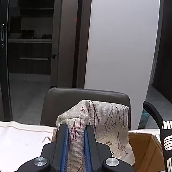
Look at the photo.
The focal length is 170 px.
**Which is the closer of the two, the beige branch-print oven mitt located at <99, 134> or the open cardboard box located at <143, 147>?**
the beige branch-print oven mitt

**what depth is the surface at <97, 28> at
(in feet) Round it.**
around 4 ft

**I wonder if the surface at <5, 9> is further away from the camera than the surface at <68, 108>. Reply YES or NO.**
YES

**What distance is there between the open cardboard box located at <143, 147> and the beige branch-print oven mitt located at <99, 134> (feet)? Round it.**
around 1 ft

**If I'm looking through this camera, how far away is the surface at <19, 79> (feet)? Round it.**
around 10 ft

